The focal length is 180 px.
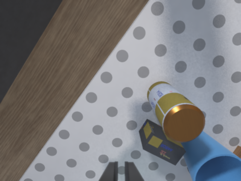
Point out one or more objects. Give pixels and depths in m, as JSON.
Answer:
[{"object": "cup", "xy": [213, 166], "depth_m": 0.332}, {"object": "box", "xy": [160, 142], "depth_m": 0.301}, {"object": "can", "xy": [175, 113], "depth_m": 0.211}]

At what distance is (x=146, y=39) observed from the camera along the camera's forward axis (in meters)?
0.32

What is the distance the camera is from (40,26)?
0.83 metres

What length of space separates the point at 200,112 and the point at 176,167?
23.3cm

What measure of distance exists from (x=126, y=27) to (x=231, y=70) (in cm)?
67.1

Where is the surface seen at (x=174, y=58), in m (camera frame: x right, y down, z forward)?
(0.101, -0.060, 0.327)

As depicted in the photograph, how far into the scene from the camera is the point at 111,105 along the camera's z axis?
350 mm

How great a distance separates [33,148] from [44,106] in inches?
11.55

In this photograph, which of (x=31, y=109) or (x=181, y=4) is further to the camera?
(x=31, y=109)

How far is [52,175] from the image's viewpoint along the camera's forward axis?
1.290 feet

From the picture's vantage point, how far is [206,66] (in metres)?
0.33

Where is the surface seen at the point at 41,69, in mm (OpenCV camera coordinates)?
(-432, -115, 965)

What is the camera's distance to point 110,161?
386 mm

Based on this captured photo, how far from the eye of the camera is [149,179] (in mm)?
400

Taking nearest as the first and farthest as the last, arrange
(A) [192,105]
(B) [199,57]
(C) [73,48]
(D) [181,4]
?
1. (A) [192,105]
2. (D) [181,4]
3. (B) [199,57]
4. (C) [73,48]

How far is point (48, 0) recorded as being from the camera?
2.460 feet

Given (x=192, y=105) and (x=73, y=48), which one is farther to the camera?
(x=73, y=48)

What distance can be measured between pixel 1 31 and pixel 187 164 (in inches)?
26.86
